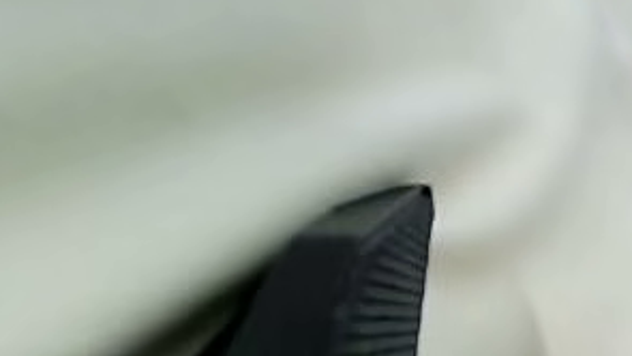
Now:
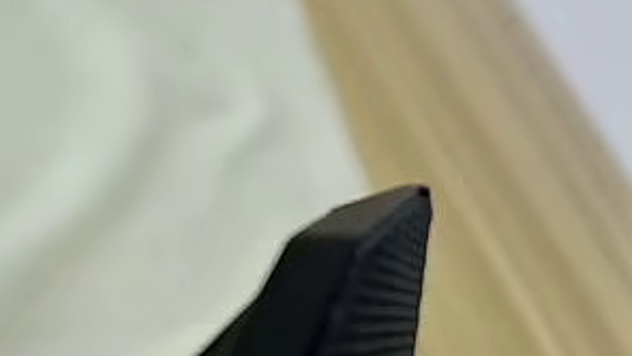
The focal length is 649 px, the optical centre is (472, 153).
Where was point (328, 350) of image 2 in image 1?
on the gripper
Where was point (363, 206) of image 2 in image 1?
on the gripper
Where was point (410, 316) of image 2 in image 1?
on the gripper
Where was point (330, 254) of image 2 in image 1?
on the gripper
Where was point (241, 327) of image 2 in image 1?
on the gripper
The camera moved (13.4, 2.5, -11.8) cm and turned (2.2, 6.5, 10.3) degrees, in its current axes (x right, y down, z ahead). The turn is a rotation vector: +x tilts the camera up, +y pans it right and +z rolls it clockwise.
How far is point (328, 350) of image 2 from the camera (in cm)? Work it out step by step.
Match in image 1: it moves with the camera, so can't triangulate
Estimated depth ≈ 6.2 cm
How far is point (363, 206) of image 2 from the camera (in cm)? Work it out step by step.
Match in image 1: it moves with the camera, so can't triangulate
Estimated depth ≈ 8.8 cm
